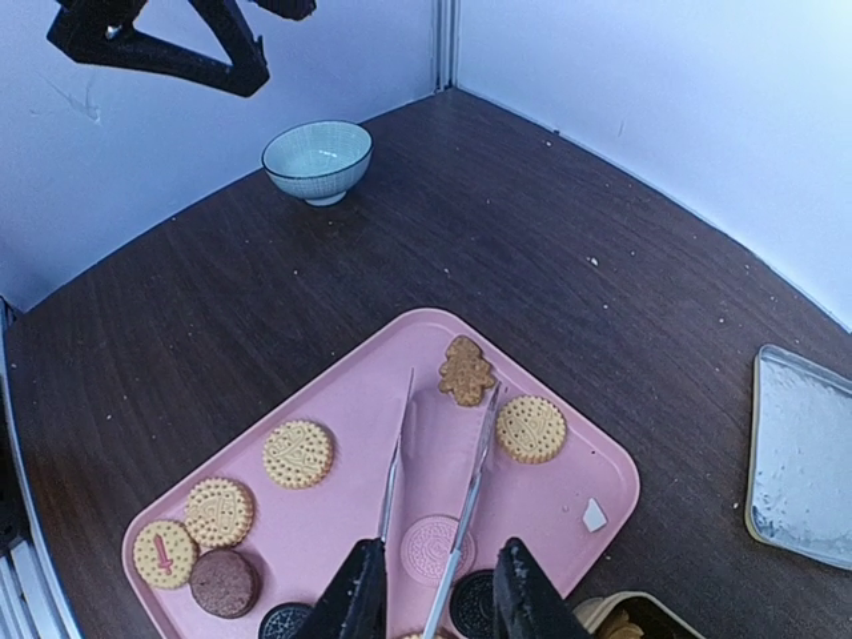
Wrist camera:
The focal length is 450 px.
Suppose the picture is mirrored left-to-right. Is the shallow silvery rectangular lid located at (800, 485) then to the left or right of the round cookie located at (530, 425)?
left
Which way should the wrist shift in the image, right or left, to go from hovering above the round cookie located at (530, 425) to hovering above the shallow silvery rectangular lid located at (800, 485)?
right
